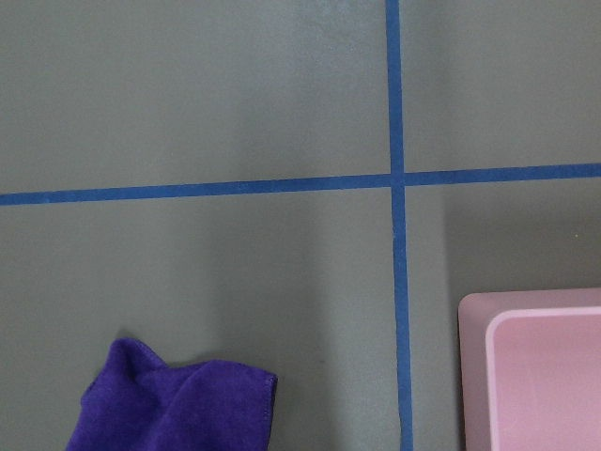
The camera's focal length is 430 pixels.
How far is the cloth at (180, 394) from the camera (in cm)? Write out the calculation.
Real span ≈ 14.6 cm
Opposite edges: (83, 394), (274, 394)
Span in the image = 274 − 83 = 191 px
Distance from the camera = focal length × real span / span in the image = 430 × 14.6 / 191 = 32.9 cm
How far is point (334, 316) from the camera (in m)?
0.336
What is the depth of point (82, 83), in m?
0.356
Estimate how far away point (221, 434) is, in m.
0.332
